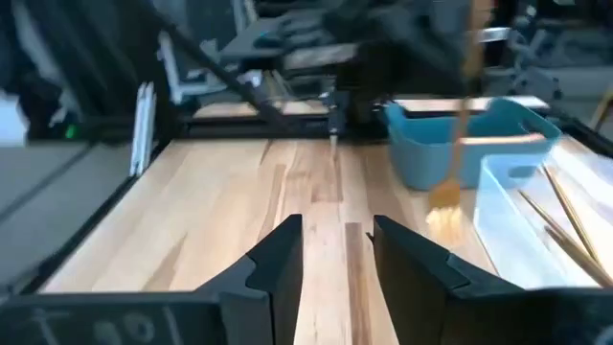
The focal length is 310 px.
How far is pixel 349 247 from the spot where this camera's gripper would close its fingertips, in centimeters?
25.2

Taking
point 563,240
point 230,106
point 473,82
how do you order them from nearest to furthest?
point 473,82, point 563,240, point 230,106

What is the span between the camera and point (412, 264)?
7.2 cm

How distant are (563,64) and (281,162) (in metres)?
3.44

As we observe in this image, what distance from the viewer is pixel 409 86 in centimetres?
19.8

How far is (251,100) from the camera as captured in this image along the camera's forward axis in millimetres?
536

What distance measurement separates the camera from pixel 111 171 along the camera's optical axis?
0.50 meters

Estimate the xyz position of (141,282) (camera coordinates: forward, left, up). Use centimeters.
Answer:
(31.9, 17.8, -11.4)

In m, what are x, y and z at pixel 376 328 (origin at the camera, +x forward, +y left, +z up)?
(0.271, -0.057, -0.137)

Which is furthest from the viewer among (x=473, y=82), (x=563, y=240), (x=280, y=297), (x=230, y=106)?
(x=230, y=106)

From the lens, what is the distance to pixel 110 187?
1.527 feet

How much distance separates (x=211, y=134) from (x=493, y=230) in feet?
1.55

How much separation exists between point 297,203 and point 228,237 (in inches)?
3.93

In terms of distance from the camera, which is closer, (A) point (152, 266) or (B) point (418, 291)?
(B) point (418, 291)

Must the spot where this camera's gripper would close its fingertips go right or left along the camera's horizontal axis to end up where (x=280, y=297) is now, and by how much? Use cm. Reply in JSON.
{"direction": "left", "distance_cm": 1.7}

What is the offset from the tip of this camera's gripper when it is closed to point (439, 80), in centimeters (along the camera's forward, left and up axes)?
(6.7, -6.1, 7.1)

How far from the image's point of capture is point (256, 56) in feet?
2.92

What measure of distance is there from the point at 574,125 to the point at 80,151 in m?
0.89

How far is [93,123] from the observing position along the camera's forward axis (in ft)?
2.04

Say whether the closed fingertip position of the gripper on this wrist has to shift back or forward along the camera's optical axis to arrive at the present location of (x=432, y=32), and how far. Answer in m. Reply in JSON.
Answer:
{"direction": "forward", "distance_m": 0.087}

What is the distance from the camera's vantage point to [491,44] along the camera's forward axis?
0.797 ft

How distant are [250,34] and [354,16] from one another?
0.99m

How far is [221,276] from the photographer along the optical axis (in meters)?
0.06

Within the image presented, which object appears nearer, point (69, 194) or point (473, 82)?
point (473, 82)

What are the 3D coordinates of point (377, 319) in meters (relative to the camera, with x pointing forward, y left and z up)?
(0.278, -0.059, -0.133)

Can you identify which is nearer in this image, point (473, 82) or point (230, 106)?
point (473, 82)

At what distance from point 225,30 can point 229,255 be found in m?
1.76
